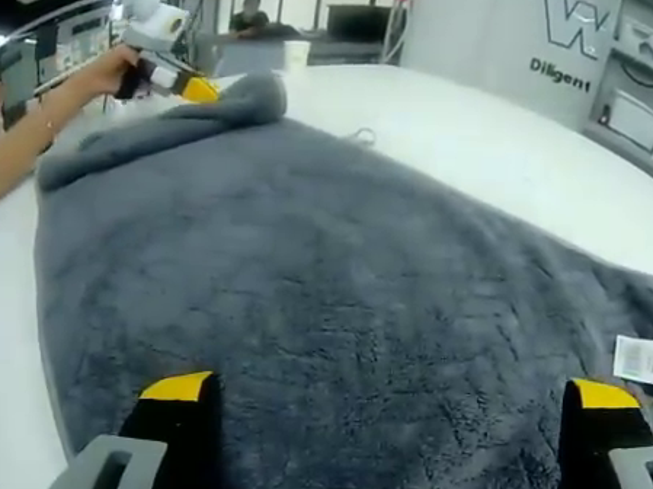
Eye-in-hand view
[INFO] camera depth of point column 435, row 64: 85.6in.
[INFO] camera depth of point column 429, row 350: 5.2in.
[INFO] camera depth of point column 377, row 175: 10.2in.
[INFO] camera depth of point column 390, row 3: 107.7in.
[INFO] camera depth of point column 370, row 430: 4.1in.
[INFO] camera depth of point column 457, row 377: 4.8in.
